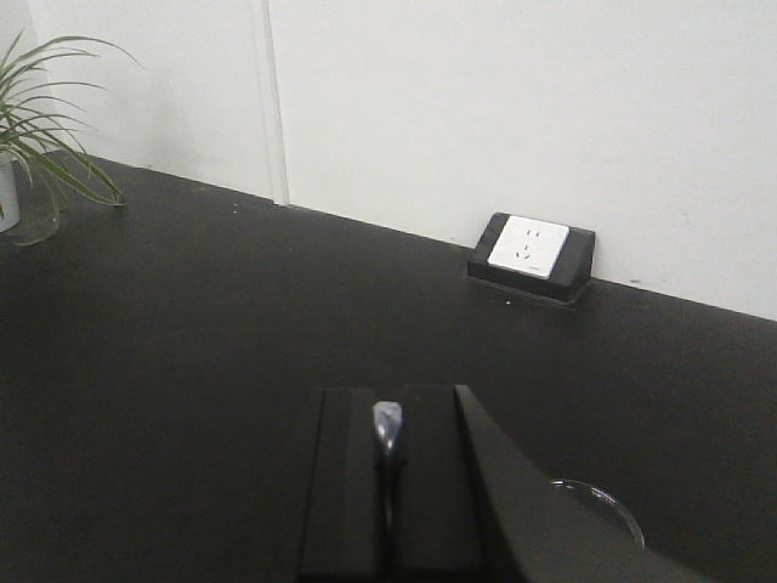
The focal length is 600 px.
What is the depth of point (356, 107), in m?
0.946
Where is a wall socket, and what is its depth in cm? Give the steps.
Position in the image: (527, 248)
Edge pixels: (498, 238), (559, 254)
Size in the image = sqrt((559 - 498)^2 + (254 - 238)^2) = 63 px
Real size ≈ 8.5 cm
Depth = focal length * real size / size in the image = 600 * 8.5 / 63 = 81.0 cm
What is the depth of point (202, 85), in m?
1.128
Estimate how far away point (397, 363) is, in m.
0.657
